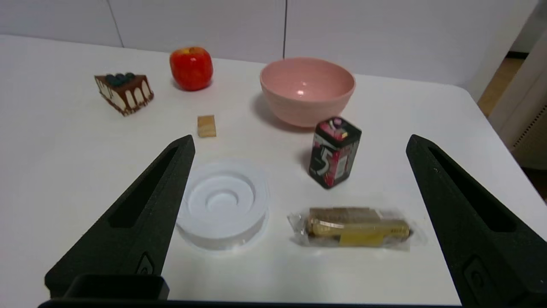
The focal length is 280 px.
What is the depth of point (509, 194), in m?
0.363
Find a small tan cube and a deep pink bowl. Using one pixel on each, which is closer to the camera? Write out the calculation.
Small tan cube: pixel (207, 126), depth: about 41.6 cm
Deep pink bowl: pixel (307, 90), depth: about 50.5 cm
Compare the depths: 41.6 < 50.5
Closer: small tan cube
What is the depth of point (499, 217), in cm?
7.6
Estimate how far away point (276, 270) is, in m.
0.276
